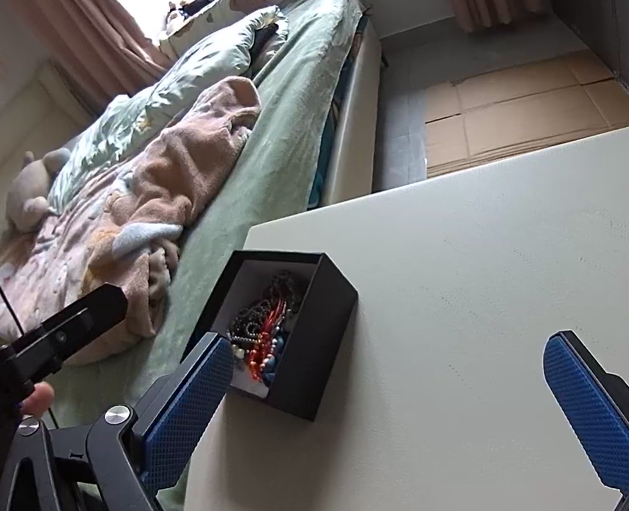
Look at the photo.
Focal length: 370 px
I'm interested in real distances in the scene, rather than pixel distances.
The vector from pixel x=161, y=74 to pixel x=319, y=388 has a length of 1.99 metres.
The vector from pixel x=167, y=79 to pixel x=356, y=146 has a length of 0.62 metres.
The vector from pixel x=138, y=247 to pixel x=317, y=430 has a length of 0.34 metres.
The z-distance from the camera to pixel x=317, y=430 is 0.25 metres.
